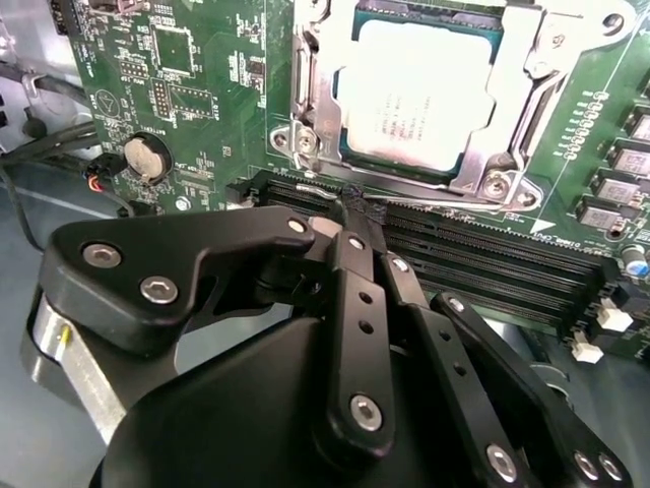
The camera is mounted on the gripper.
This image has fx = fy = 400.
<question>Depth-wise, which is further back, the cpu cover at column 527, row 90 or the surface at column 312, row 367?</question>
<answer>The farther one is the cpu cover at column 527, row 90.</answer>
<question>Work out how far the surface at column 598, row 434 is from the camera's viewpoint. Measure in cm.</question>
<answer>It's 14.5 cm away.</answer>
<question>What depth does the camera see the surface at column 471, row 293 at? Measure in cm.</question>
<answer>Maybe 17.4 cm.</answer>
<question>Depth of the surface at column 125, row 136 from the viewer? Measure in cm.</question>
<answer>The depth is 18.7 cm.</answer>
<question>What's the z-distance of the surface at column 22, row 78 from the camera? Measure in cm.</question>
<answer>About 20.1 cm from the camera.</answer>
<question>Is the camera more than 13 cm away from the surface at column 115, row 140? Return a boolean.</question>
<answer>true</answer>
